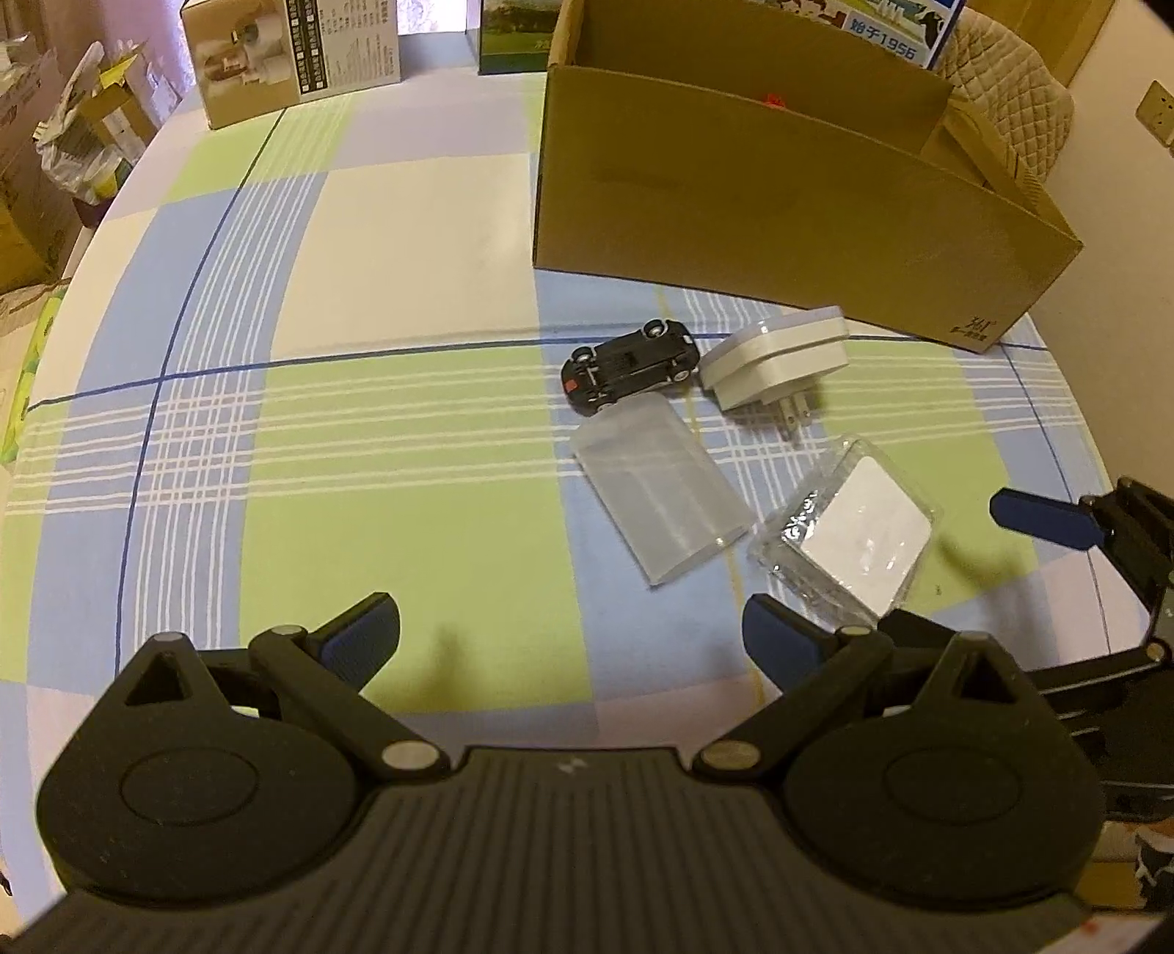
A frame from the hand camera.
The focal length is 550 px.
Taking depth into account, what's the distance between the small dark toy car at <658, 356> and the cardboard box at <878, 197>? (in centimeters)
14.4 cm
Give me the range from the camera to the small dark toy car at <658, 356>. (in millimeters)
254 mm
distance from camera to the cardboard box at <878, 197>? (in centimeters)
21.9 cm
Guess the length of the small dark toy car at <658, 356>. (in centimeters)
6.7 cm
